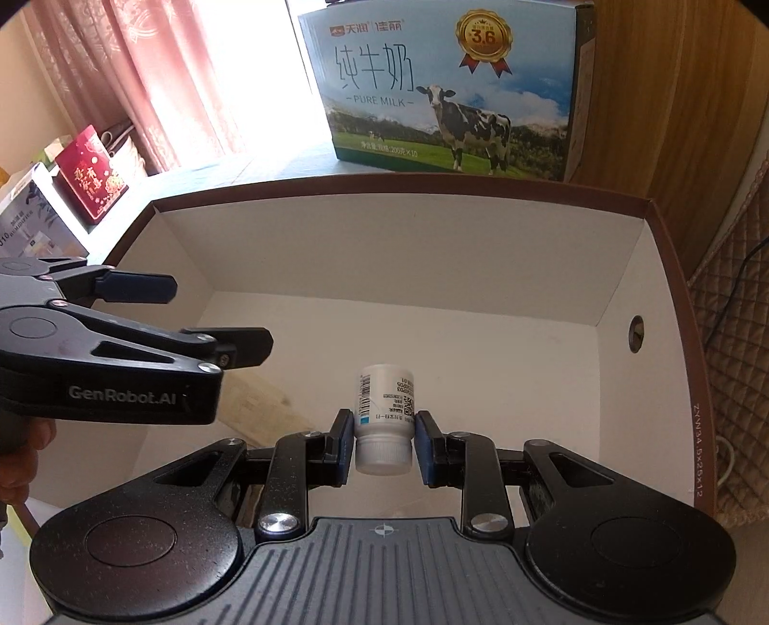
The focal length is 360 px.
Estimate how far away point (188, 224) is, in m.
0.244
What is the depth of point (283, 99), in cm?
130.3
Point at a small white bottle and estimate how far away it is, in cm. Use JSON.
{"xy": [384, 413], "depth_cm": 13.1}
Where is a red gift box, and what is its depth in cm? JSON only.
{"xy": [91, 177], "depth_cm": 45.6}
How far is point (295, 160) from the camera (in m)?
0.448
